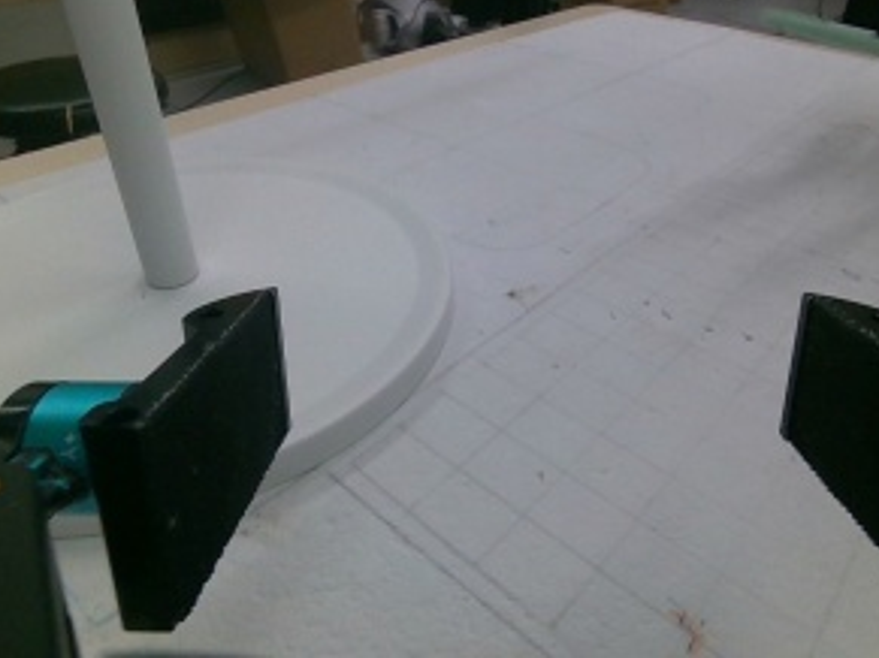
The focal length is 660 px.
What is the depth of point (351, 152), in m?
0.372
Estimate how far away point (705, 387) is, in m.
0.219
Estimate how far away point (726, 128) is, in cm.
41.8
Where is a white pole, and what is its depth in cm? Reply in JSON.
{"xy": [134, 167], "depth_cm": 21.3}
